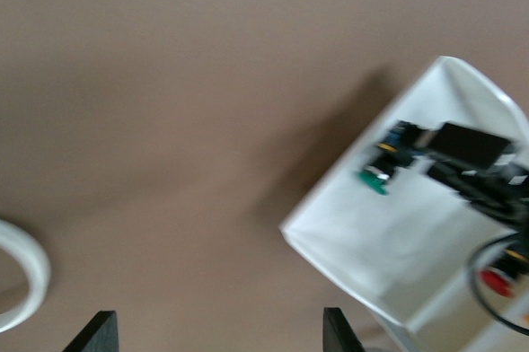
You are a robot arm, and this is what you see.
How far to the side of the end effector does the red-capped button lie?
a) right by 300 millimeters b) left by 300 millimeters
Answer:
a
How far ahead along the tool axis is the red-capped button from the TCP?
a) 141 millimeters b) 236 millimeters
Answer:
b
